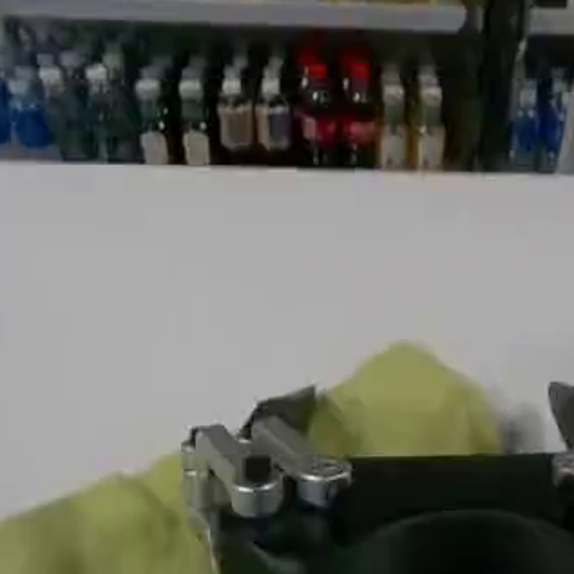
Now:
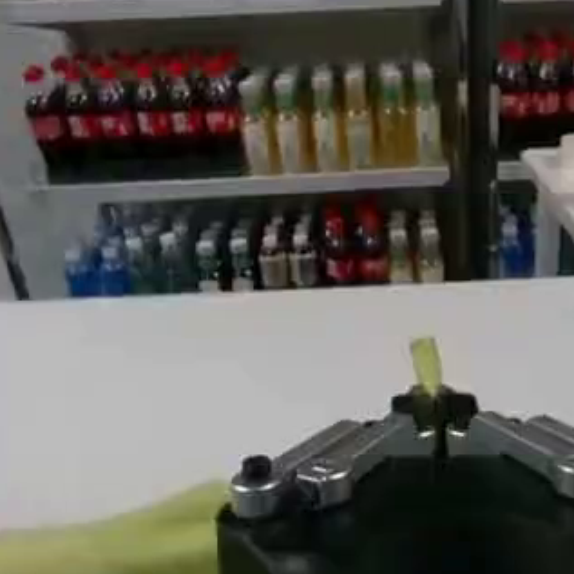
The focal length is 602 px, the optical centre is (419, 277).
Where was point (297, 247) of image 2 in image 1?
[266, 97]
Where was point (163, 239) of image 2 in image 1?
[91, 75]
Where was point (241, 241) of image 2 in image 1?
[194, 84]
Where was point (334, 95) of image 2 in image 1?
out of view
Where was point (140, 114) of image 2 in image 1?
out of view
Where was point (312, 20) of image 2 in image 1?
out of view
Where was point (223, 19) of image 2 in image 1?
out of view
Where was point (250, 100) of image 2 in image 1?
out of view
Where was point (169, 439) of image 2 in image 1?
[77, 481]
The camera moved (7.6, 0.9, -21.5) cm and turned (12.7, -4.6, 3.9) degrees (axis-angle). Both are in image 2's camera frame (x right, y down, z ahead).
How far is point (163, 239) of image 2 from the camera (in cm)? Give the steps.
Same point in image 1: (91, 75)
Lens distortion: small
Without the rotation = (91, 75) rotated by (-12.7, 4.6, -3.9) degrees = (156, 239)
Shift in x = 156 − 163 = -7 px, too small to triangulate
Depth ≈ 133.6 cm
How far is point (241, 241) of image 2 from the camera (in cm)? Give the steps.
Same point in image 1: (194, 84)
Lens distortion: small
Without the rotation = (194, 84) rotated by (-12.7, 4.6, -3.9) degrees = (248, 239)
Shift in x = 248 − 241 = 7 px, too small to triangulate
Depth ≈ 135.4 cm
